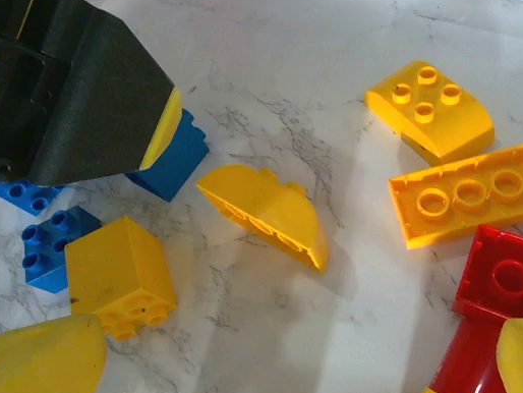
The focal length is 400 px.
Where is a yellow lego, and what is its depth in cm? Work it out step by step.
Location: (436, 116)
Opposite edges: (406, 142), (458, 86)
Apparent size = sqrt((458 - 406)**2 + (142 - 86)**2) = 76 px
True size ~ 3.5 cm
Depth = focal length * true size / apparent size = 400 * 3.5 / 76 = 18.4 cm
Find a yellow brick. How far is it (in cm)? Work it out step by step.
Location: (117, 269)
Opposite edges: (95, 231), (139, 326)
Apparent size = sqrt((139 - 95)**2 + (326 - 231)**2) = 105 px
True size ~ 4.7 cm
Depth = focal length * true size / apparent size = 400 * 4.7 / 105 = 17.9 cm
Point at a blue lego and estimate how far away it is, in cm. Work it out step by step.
Location: (45, 240)
Opposite edges: (30, 284), (74, 207)
Apparent size = sqrt((74 - 30)**2 + (284 - 207)**2) = 89 px
True size ~ 4.1 cm
Depth = focal length * true size / apparent size = 400 * 4.1 / 89 = 18.4 cm
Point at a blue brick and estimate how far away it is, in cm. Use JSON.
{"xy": [31, 198], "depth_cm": 22.6}
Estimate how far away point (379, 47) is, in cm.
24.3
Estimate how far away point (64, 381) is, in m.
0.080
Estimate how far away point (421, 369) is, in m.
0.153
